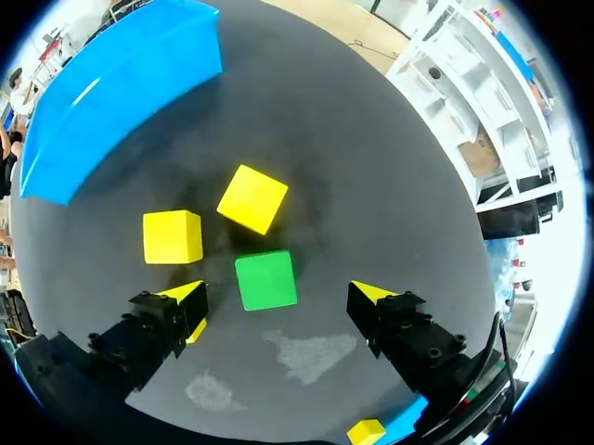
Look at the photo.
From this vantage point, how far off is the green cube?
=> 9.7 cm
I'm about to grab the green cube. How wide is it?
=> 2.9 cm
